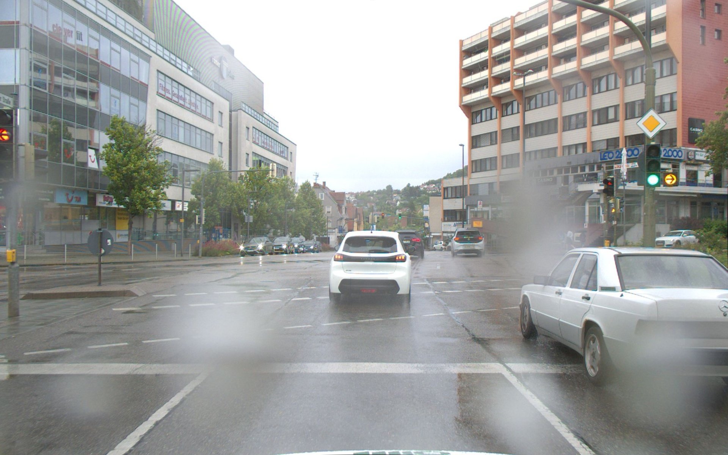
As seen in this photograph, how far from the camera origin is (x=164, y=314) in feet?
35.7

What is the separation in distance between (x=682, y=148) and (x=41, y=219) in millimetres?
60828

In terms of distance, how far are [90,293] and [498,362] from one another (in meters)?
9.52

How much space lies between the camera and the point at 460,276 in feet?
63.2

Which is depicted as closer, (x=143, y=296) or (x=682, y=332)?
(x=682, y=332)

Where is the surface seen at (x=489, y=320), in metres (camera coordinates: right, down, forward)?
(2.03, 1.57, 10.40)

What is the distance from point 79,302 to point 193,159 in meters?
55.2

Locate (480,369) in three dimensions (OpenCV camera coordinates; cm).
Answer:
(123, 155, 683)

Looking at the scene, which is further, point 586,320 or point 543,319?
point 543,319

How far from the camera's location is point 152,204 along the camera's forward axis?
43925 millimetres

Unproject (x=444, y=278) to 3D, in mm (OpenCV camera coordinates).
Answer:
(2268, 1598, 18660)

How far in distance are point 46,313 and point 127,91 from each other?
43.8m

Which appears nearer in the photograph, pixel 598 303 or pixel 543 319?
pixel 598 303

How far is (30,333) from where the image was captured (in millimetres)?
8822

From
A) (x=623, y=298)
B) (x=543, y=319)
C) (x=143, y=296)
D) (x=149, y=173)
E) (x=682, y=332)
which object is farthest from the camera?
(x=149, y=173)

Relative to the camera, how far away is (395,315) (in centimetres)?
1162

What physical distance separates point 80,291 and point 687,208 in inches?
2601

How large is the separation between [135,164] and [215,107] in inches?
1195

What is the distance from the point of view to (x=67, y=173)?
137ft

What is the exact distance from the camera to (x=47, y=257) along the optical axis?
124 feet

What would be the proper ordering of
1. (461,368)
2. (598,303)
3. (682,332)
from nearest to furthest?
(682,332) → (598,303) → (461,368)

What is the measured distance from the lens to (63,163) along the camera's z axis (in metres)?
41.5

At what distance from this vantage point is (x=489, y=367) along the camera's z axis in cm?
697
